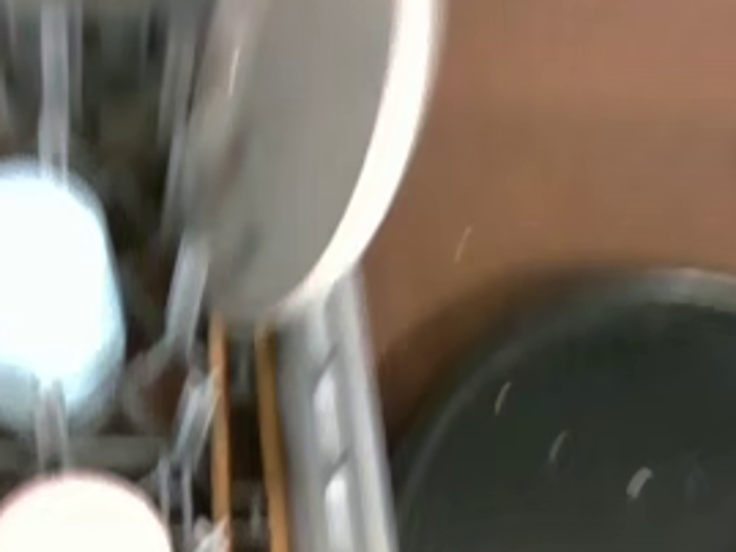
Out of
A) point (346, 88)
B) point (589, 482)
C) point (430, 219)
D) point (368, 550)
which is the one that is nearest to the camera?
point (368, 550)

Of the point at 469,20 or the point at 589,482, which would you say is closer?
the point at 589,482

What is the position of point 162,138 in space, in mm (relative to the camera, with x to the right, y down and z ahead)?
(-102, -67, 437)

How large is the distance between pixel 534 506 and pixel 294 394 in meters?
0.135

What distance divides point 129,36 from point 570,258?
0.258m

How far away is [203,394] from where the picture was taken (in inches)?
12.09

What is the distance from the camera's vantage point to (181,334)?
0.381m

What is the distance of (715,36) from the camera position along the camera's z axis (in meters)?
0.619

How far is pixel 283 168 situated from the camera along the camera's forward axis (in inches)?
14.65

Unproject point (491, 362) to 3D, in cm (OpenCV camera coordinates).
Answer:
(5.9, 4.3, 44.3)

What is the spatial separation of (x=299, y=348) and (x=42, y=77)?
0.189 metres

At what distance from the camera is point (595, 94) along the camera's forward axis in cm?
56.4

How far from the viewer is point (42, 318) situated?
0.291 m

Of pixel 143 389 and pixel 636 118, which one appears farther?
pixel 636 118

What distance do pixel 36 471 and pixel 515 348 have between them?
236 mm

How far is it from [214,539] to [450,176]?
0.910ft

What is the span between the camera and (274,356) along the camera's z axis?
1.300 feet

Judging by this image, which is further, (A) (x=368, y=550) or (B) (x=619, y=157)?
(B) (x=619, y=157)

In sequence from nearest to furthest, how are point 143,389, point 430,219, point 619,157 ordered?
1. point 143,389
2. point 430,219
3. point 619,157

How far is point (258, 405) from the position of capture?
0.394m

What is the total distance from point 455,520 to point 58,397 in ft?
0.636

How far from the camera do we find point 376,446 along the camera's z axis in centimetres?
30.4

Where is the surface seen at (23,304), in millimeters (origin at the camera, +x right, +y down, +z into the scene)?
(-114, 9, 284)
